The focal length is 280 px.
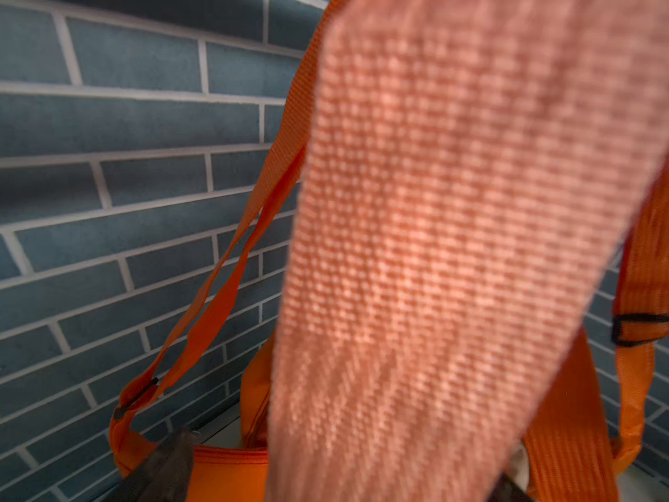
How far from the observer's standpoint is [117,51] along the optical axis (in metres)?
0.193

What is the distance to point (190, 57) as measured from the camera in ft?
0.744

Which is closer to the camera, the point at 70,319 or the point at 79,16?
the point at 79,16

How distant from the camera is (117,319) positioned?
0.265 metres

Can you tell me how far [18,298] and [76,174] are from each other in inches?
4.12

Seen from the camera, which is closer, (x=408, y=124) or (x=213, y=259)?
(x=408, y=124)

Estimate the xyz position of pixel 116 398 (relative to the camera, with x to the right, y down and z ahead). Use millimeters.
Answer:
(-255, 161, 299)

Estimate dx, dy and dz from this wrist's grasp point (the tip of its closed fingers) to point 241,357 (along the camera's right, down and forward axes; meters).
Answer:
(-0.138, 0.098, 0.324)

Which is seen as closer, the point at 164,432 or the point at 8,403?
the point at 8,403

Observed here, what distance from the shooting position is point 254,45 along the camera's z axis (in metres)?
0.260

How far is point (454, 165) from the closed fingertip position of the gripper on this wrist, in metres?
0.085

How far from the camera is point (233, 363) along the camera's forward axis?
0.409 m

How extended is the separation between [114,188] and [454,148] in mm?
267

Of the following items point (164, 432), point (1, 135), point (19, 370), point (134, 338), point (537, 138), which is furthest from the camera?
point (164, 432)

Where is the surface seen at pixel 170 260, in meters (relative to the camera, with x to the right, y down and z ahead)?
(-0.172, 0.010, 0.280)

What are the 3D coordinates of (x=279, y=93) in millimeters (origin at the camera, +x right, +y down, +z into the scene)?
(-58, -151, 297)

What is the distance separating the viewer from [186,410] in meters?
0.376

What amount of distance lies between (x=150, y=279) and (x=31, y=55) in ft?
0.578

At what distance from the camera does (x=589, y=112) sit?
4.6 cm

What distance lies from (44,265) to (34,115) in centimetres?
10.4

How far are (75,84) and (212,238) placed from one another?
0.517 feet

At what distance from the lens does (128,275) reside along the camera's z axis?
0.841 ft

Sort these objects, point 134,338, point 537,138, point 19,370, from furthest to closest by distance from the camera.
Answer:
point 134,338 → point 19,370 → point 537,138

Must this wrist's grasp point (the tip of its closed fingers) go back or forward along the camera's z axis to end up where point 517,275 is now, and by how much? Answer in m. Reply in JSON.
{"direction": "back", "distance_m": 0.041}

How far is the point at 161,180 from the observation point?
0.245 meters

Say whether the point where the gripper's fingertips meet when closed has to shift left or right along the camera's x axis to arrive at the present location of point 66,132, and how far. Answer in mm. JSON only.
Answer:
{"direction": "left", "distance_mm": 182}

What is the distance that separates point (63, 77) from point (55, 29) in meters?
0.024
